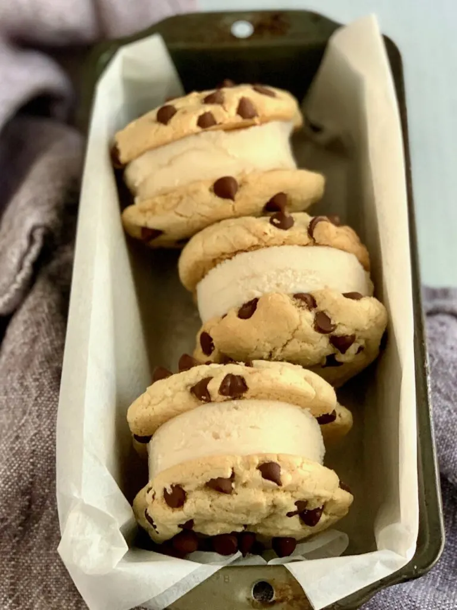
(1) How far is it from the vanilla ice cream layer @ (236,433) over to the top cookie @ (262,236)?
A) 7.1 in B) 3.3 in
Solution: B
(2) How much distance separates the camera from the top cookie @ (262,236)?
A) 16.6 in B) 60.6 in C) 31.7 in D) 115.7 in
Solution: A
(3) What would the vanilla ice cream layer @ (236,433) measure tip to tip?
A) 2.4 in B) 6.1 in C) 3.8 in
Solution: A
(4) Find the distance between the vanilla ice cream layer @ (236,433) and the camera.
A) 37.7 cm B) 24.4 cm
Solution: A
